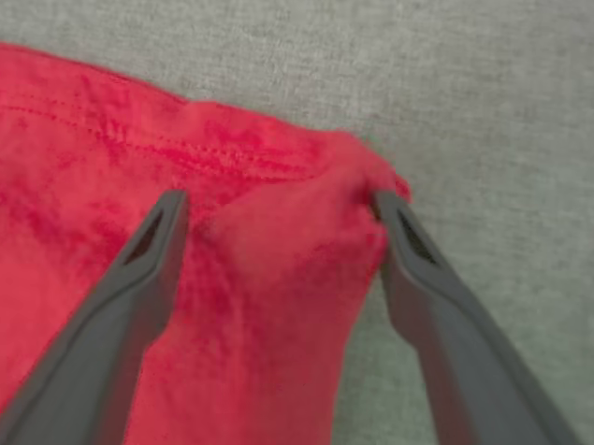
Along the viewing direction, how far away is pixel x=11, y=44 in m? Answer in a sentence.
The z-distance from the camera to pixel x=11, y=44 is 0.130 m.

How far does pixel x=579, y=159 lie from the point of view of this shot in m? Answer in a sentence.
The camera is separated from pixel x=579, y=159 by 0.125 m.

I'd like the distance from the camera to pixel x=198, y=180. I need it in m. Answer in a sentence.
The depth at pixel x=198, y=180 is 0.123 m.

What distance separates pixel x=366, y=29 from the camera in m? Answer in a sentence.
From the lens, pixel x=366, y=29 is about 0.131 m away.

